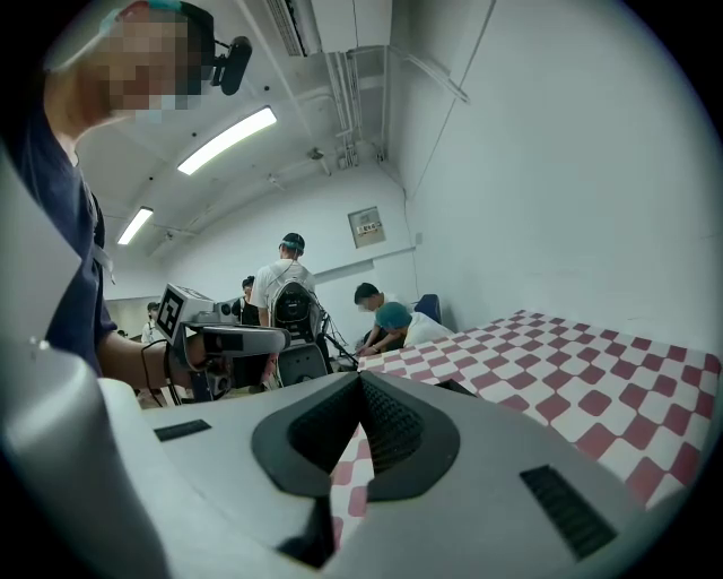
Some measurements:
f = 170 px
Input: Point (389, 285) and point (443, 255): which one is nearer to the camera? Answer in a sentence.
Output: Point (443, 255) is nearer.
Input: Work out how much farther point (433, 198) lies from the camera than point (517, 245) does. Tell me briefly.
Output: 0.84 metres behind.
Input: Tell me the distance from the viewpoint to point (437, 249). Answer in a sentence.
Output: It's about 1.87 metres away.
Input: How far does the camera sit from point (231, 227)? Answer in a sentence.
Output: It's 2.65 metres away.
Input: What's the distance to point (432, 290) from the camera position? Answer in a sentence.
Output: I'd say 2.39 metres.
